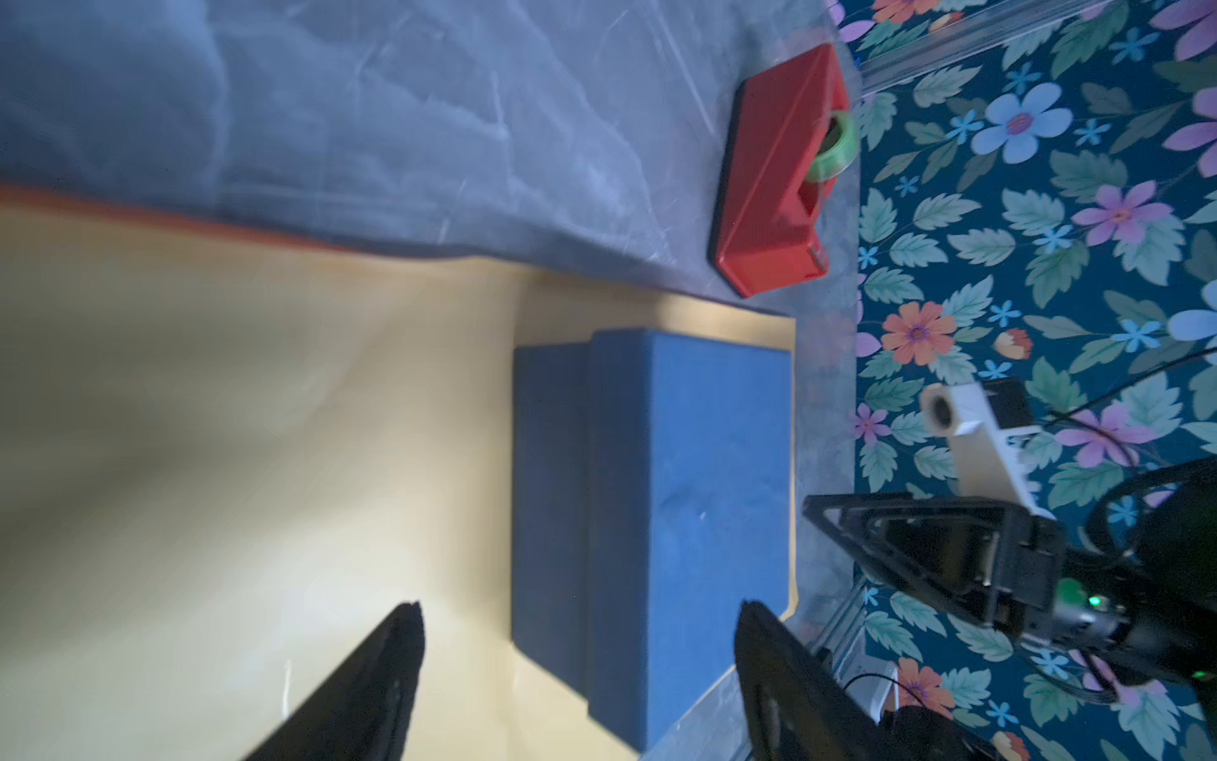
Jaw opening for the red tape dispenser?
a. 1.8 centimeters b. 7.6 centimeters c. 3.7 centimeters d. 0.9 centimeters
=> b
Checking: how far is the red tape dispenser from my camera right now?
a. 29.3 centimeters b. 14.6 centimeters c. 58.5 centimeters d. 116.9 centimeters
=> a
